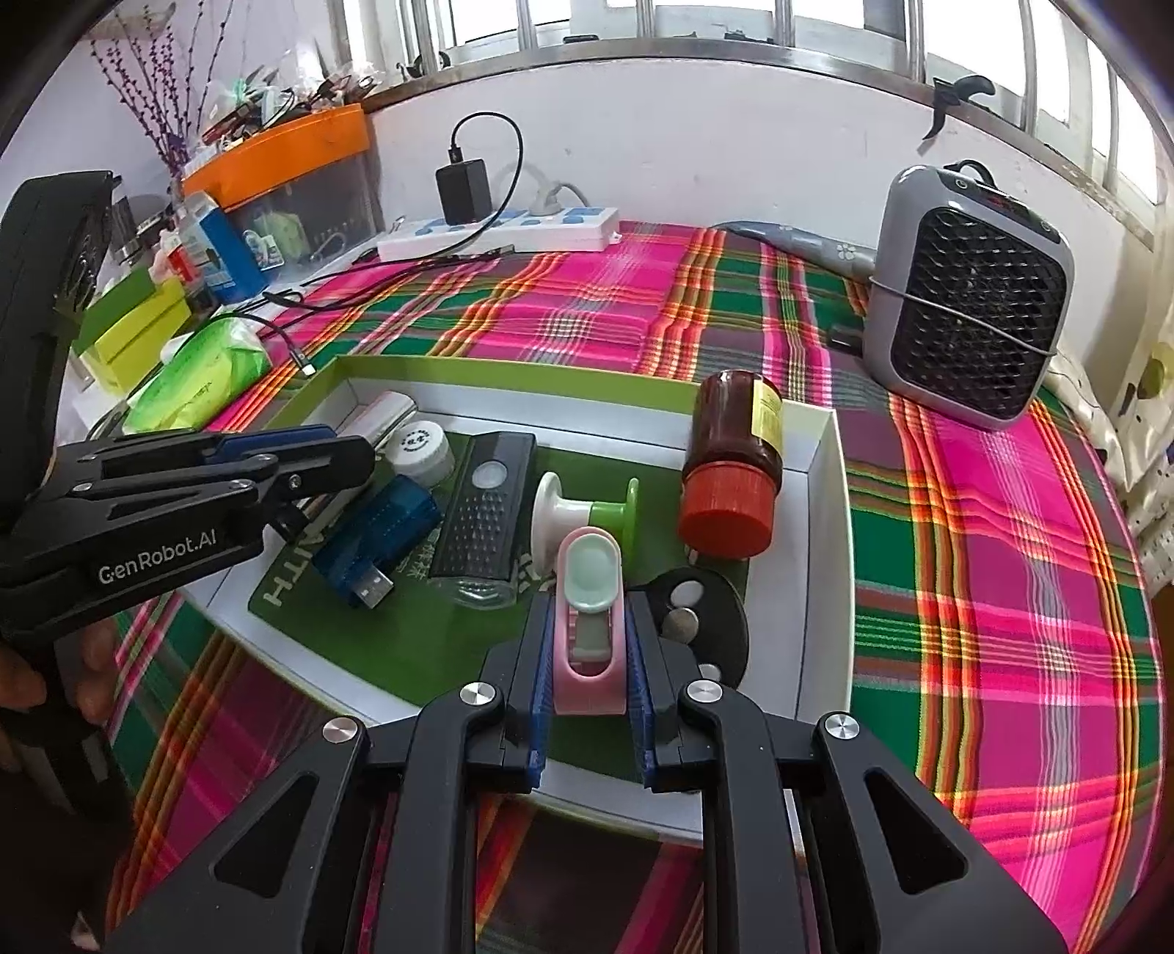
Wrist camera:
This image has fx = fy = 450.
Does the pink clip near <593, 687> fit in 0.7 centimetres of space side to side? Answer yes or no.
no
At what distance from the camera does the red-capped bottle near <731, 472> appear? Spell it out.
twelve centimetres
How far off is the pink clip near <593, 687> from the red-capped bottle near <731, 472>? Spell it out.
seven centimetres
